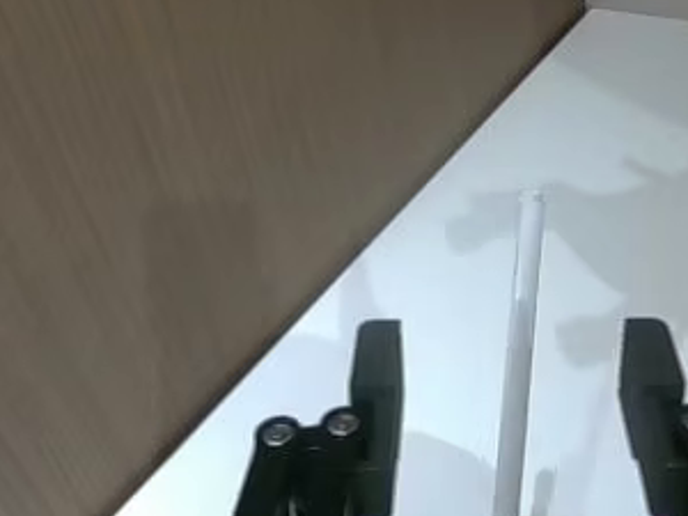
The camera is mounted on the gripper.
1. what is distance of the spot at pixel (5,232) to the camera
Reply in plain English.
About 34.8 cm from the camera.
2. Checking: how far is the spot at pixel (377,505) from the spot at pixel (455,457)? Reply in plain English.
~26.6 cm
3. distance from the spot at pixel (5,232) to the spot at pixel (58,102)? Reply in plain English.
I get 5.1 cm.
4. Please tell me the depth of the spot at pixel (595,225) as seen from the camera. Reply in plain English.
That's 53.5 cm.
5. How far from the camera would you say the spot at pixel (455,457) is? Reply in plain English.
Approximately 41.8 cm.
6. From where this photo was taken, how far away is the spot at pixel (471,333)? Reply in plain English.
Approximately 47.9 cm.
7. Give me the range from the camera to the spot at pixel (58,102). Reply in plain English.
Approximately 34.9 cm.
